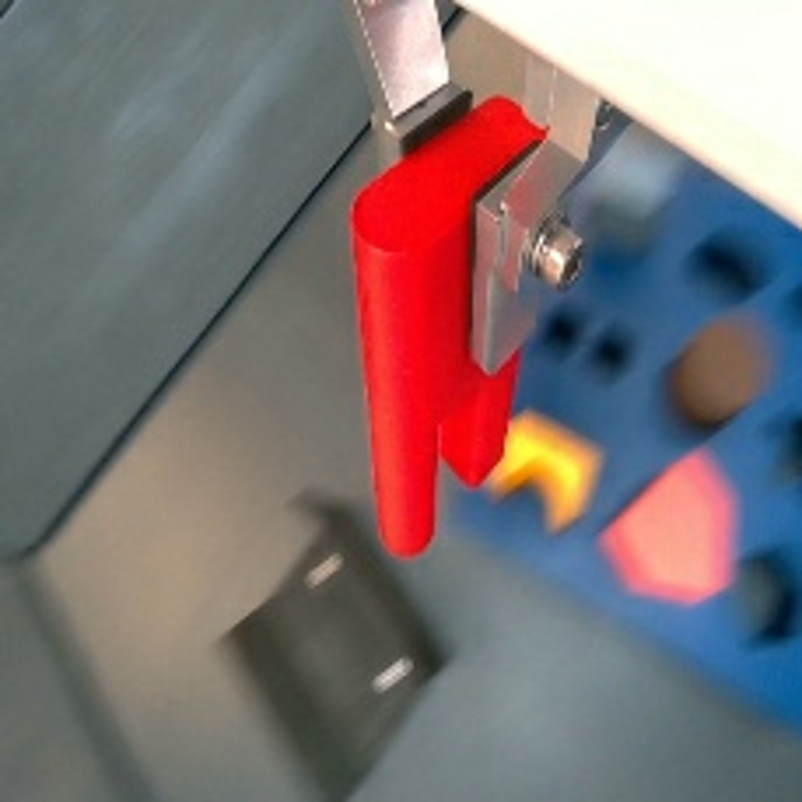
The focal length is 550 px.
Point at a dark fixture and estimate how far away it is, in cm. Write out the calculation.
Location: (334, 653)
Endpoints: (258, 689), (405, 601)
Span in pixels = sqrt((405 - 258)**2 + (689 - 601)**2) = 171 px
True span ~ 11.4 cm
Depth = focal length * true span / span in pixels = 550 * 11.4 / 171 = 36.7 cm
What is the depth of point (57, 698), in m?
0.417
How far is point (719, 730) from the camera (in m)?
0.350
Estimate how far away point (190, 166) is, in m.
0.426
